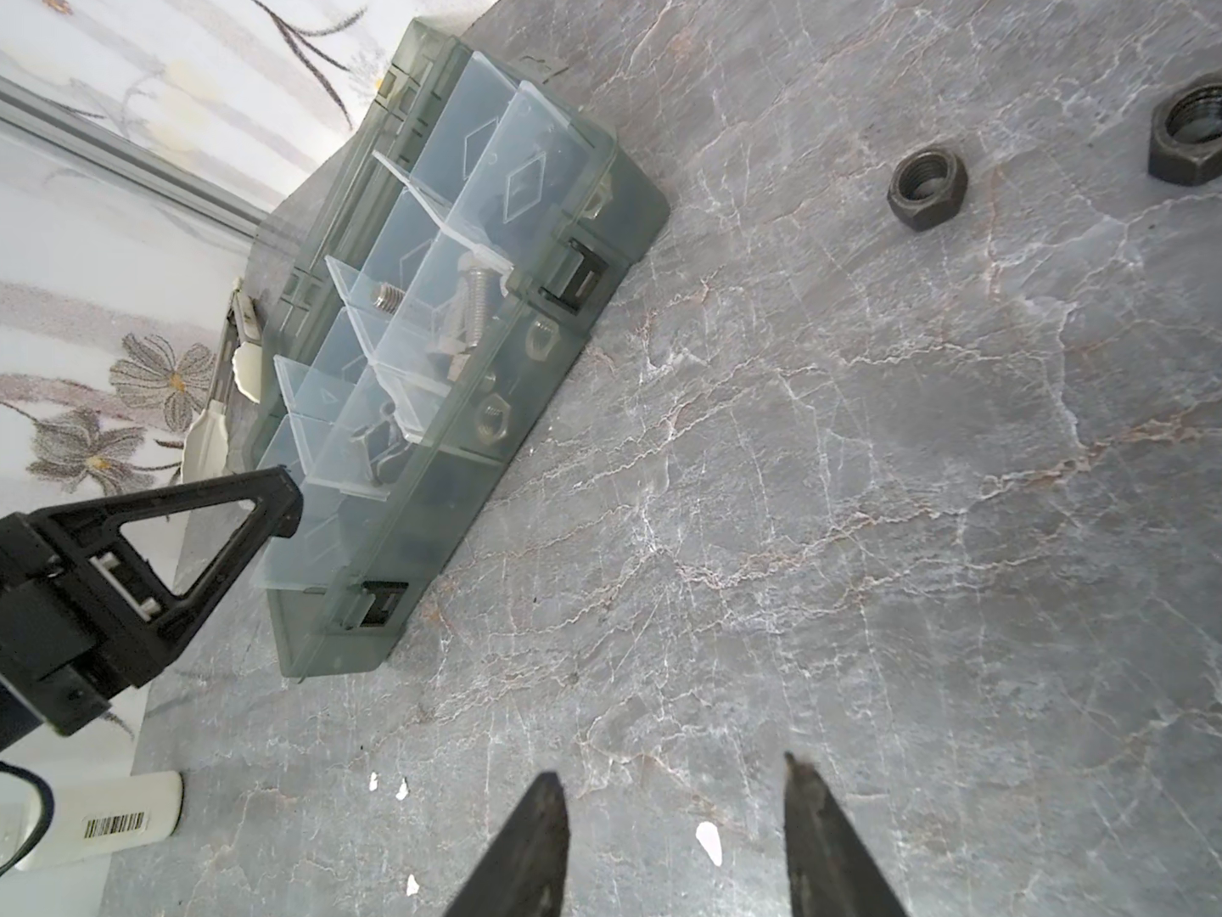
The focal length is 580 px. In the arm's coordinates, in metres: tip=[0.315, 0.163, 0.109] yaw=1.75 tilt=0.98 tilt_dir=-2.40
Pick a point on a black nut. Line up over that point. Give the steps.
Black nut: at (1207, 120)
Where the gripper would land: (875, 745)
Error right in the picture ~ 0.104 m
Error up in the picture ~ 0.145 m
Picture right, in the arm's axes = (cos(yaw), sin(yaw)) = (cos(1.75), sin(1.75)) = (-0.178, 0.984)
Picture up, in the arm's axes = (-sin(yaw), cos(yaw)) = (-0.984, -0.178)
Move = error right * picture right + error up * picture up = 0.104 * (-0.178, 0.984) + 0.145 * (-0.984, -0.178) = (-0.161, 0.077) m
Target = tip + move = (0.315, 0.163) + (-0.161, 0.077) = (0.154, 0.240) m
Distance to move = sqrt((-0.161)**2 + 0.077**2) = 0.178 m
Lined up to begin with (within 0.02 m)? 0.178 >= 0.02, so no
